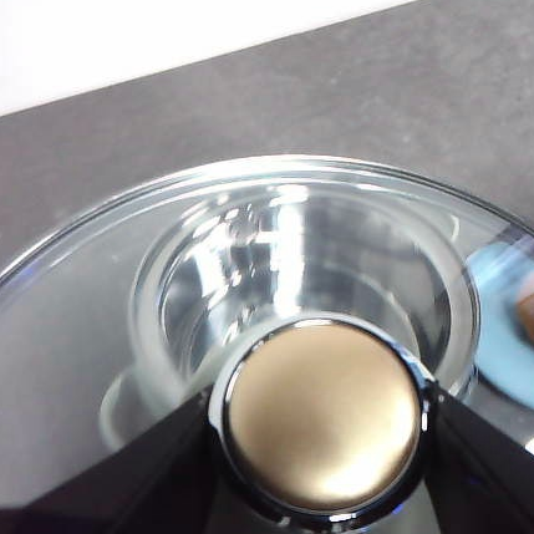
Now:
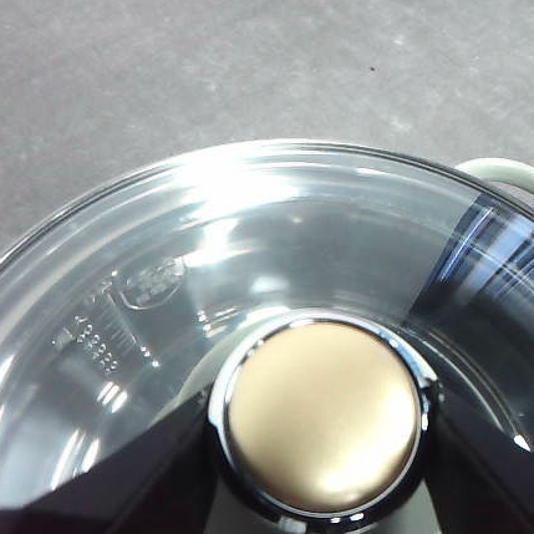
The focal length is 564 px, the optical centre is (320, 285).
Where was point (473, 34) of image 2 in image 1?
[455, 139]
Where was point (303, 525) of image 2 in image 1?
moved
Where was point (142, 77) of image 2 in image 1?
[244, 146]
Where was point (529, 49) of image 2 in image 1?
[491, 151]
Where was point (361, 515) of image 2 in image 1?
moved
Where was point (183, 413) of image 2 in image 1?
on the gripper
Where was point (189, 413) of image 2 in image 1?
on the gripper
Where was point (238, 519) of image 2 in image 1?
moved
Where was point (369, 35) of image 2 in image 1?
[387, 134]
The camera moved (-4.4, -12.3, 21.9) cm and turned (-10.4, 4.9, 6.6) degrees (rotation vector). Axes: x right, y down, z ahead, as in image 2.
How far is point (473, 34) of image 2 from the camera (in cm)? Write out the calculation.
In image 1: (455, 139)
Lens distortion: small
Without the rotation = (455, 139) rotated by (10.4, -4.9, -6.6) degrees = (388, 14)
Parallax in x = 388 − 473 = -85 px
Pixels from centre = 388 − 320 = 68 px
Depth = (focal length × move right − pixels from centre × move ahead) ÷ parallax = (564 × (-4.4) − 68 × 21.9) ÷ (-85) = (-2481.6 − 1489.2) ÷ (-85) = -3970.8 ÷ (-85) = 46.7 cm
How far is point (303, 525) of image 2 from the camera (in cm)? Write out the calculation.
In image 1: it moved, so can't triangulate
Estimated depth ≈ 9.7 cm
